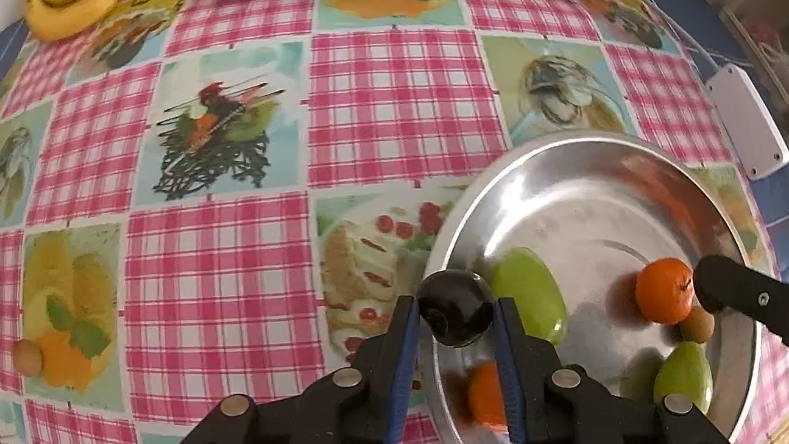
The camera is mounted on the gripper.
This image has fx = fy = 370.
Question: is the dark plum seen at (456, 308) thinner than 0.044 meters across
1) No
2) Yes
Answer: 2

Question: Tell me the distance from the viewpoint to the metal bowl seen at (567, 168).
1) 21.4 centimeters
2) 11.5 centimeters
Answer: 1

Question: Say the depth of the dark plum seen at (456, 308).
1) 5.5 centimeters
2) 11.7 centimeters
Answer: 2

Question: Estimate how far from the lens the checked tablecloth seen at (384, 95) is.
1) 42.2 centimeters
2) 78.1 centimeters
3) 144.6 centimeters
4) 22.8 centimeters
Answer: 4

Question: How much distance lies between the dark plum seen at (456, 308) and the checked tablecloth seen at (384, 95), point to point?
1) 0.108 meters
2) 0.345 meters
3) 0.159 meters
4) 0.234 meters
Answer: 3

